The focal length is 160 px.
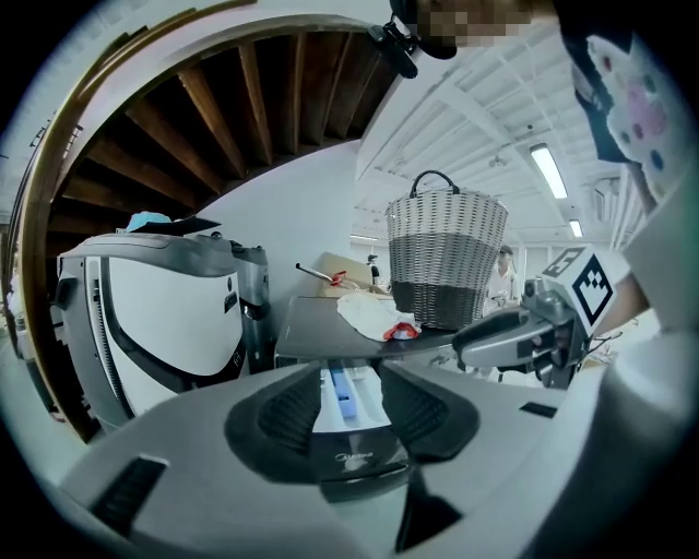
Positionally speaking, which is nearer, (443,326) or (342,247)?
(443,326)

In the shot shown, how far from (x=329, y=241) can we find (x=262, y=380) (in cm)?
171.2

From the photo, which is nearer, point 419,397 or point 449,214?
point 419,397

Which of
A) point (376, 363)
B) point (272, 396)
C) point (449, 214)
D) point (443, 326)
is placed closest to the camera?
point (272, 396)

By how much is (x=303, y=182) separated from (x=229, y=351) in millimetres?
1612

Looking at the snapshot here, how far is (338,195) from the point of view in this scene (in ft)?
5.447

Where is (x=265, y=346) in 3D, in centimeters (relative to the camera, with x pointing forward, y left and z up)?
(117.7, 66.3, -53.8)

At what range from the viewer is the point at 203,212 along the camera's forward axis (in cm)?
123.9

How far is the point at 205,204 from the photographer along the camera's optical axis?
1218 millimetres

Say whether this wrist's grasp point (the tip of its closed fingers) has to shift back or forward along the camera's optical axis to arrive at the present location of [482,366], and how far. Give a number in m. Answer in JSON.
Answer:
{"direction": "forward", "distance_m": 0.024}

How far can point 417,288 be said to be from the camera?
48.7cm

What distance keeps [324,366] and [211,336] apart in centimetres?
35.8

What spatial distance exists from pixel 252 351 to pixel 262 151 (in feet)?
5.210

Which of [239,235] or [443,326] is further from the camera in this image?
[239,235]

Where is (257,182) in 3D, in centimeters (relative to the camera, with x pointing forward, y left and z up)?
(136.4, 90.7, 95.5)

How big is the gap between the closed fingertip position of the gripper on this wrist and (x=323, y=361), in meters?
0.214

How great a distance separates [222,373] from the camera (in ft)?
1.316

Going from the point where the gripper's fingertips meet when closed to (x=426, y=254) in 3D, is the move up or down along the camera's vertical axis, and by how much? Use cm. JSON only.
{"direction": "up", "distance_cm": 12.6}

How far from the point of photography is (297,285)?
1664 millimetres

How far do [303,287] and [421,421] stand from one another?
5.589ft

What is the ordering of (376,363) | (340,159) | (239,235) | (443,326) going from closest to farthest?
(376,363) < (443,326) < (239,235) < (340,159)

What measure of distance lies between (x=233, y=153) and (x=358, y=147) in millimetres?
1338

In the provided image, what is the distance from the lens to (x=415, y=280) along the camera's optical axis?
0.491 meters

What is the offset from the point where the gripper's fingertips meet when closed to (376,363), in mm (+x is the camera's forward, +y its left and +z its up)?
(201, -47, -117)

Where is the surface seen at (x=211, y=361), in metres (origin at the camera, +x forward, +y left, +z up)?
(0.359, 0.394, -0.237)

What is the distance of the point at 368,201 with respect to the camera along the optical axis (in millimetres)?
3567

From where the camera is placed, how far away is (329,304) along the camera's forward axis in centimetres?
67.8
